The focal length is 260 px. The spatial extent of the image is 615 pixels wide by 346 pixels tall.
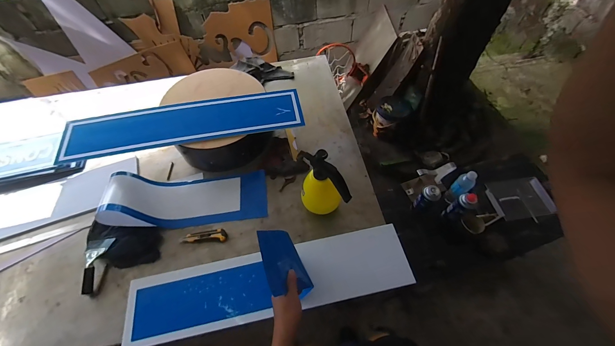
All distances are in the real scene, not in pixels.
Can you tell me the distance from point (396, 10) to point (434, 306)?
1973mm

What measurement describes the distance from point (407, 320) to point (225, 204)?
1.172m

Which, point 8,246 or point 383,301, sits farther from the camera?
point 383,301

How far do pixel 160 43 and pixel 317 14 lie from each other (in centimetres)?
113.4

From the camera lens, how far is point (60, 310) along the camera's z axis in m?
0.814

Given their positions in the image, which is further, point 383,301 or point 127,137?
point 383,301

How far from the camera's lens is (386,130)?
1760 millimetres

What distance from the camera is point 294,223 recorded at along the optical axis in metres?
0.938

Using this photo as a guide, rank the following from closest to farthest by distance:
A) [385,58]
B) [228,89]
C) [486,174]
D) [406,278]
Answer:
1. [406,278]
2. [228,89]
3. [486,174]
4. [385,58]

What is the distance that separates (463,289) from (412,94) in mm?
1165

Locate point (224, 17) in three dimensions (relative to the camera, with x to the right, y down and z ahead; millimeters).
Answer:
(-569, -1068, 1788)

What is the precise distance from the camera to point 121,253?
34.49 inches

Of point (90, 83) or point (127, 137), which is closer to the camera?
point (127, 137)

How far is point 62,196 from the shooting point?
1.960 m

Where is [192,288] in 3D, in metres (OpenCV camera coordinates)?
(-0.364, 0.366, 0.829)

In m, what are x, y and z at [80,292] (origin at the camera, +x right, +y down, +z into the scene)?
(-0.716, 0.377, 0.823)

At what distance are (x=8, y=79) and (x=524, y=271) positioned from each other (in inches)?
132.18

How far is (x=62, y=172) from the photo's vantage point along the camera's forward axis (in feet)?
3.522

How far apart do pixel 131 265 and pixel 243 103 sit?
0.690m

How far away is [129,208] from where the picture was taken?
2.872ft

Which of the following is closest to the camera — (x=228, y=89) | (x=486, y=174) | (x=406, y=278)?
(x=406, y=278)

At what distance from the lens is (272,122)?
3.259ft

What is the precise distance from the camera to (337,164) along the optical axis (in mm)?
1081
